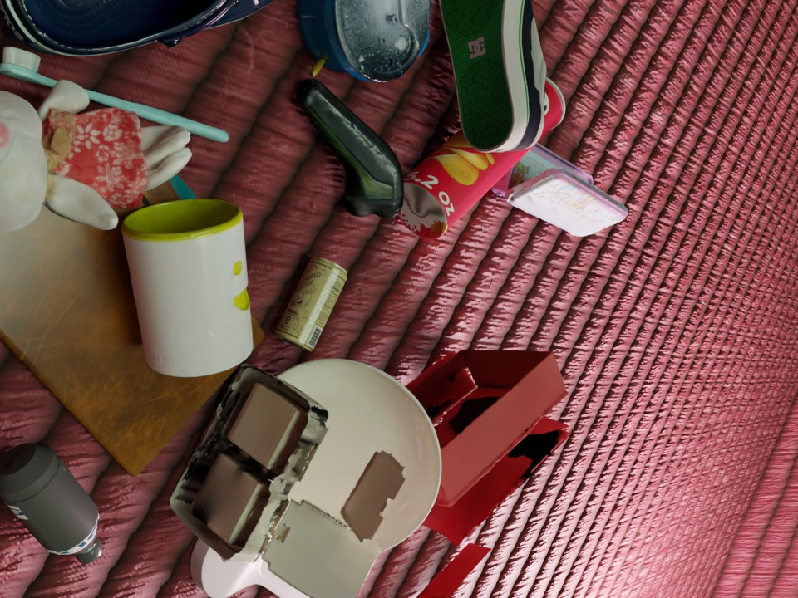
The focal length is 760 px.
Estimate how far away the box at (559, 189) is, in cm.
93.0
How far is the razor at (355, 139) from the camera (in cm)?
67.3
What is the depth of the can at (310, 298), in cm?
68.9
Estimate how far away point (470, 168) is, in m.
0.756
